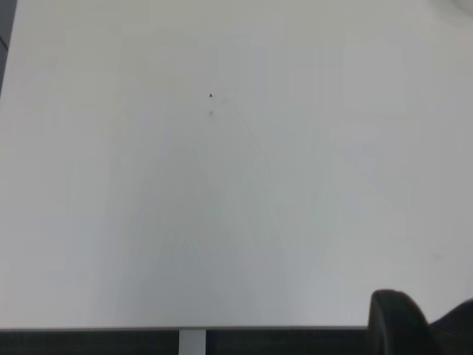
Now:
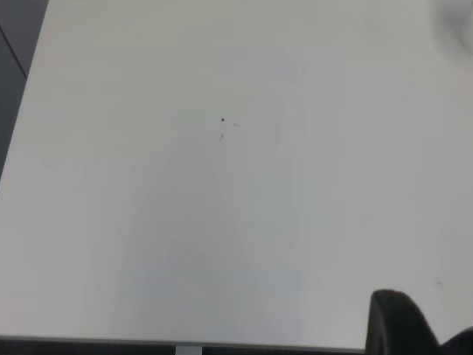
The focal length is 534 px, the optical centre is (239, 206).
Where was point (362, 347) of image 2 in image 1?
[364, 325]
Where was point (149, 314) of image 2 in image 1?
[150, 301]
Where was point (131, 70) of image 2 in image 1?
[115, 48]
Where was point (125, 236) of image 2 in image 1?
[121, 223]
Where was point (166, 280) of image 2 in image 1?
[165, 266]
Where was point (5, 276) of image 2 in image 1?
[3, 270]
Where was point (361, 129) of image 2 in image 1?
[356, 99]
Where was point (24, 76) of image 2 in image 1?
[5, 47]
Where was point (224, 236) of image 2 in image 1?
[221, 218]
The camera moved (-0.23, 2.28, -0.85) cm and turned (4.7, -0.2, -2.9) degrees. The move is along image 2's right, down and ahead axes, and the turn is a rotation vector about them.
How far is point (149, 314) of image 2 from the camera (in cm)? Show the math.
Same point in image 1: (150, 301)
Lens distortion: small
Corrected for the turn = (150, 301) rotated by (-4.7, 0.2, 2.9) degrees = (144, 342)
Disparity in y = 342 − 314 = 28 px
Pixels from centre = 342 − 206 = 136 px
Depth = (focal length × move down − pixels from centre × move ahead) / disparity = (534 × 2.28 − 136 × (-0.85)) / 28 = (1217.52 − (-115.6)) / 28 = 1333.12 / 28 = 47.6 cm
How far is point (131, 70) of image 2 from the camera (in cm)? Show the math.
Same point in image 1: (115, 48)
Lens distortion: small
Corrected for the turn = (115, 48) rotated by (-4.7, 0.2, 2.9) degrees = (126, 89)
Disparity in y = 89 − 70 = 19 px
Pixels from centre = 89 − 206 = -117 px
Depth = (focal length × move down − pixels from centre × move ahead) / disparity = (534 × 2.28 − (-117) × (-0.85)) / 19 = (1217.52 − 99.45) / 19 = 1118.07 / 19 = 58.8 cm
